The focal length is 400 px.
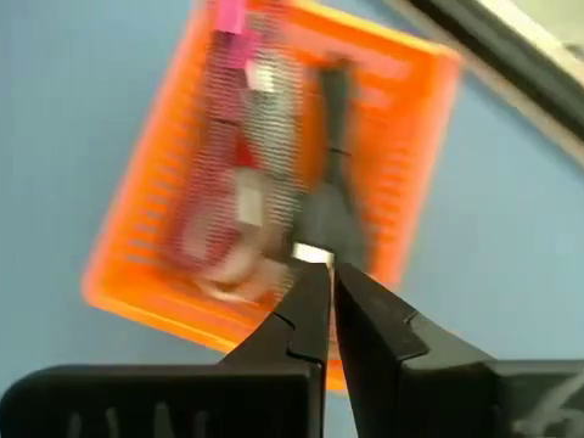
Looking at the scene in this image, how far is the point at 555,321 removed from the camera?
208 mm

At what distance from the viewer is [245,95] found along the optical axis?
0.573ft

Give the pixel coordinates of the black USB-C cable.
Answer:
[333,146]

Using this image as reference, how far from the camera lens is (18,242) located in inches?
8.50

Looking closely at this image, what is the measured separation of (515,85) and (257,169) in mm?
167

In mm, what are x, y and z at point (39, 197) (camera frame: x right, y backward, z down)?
(-139, -219, -12)

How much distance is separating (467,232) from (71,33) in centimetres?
25.5

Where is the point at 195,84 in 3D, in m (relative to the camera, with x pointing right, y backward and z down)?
(-0.042, -0.172, -0.058)

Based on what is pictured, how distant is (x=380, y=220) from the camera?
16.5 centimetres

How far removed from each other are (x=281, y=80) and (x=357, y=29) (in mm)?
39

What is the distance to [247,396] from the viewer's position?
1.37 inches

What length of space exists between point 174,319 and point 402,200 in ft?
0.35

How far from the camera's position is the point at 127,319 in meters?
0.21

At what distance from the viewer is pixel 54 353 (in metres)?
0.21

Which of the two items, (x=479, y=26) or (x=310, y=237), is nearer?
(x=310, y=237)

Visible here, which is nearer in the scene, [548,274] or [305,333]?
[305,333]

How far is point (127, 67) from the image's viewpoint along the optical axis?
0.755 ft

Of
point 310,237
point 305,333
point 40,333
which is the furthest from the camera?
point 40,333
